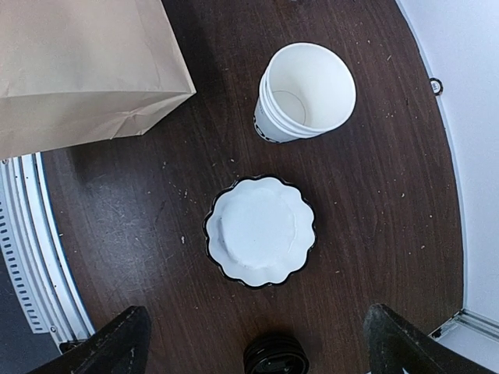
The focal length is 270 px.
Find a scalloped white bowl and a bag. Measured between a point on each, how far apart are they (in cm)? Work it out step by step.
Scalloped white bowl: at (260, 233), depth ≈ 34.7 cm
Bag: at (94, 70), depth ≈ 17.5 cm
Gap in the image plane ≈ 21.0 cm
Depth gap = 34.7 − 17.5 = 17.2 cm
Total distance = √(gap in the image plane² + depth gap²) = √(21.0² + 17.2²) = 27.1 cm
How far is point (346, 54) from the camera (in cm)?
38.8
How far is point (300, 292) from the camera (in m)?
0.366
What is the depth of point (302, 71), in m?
0.232
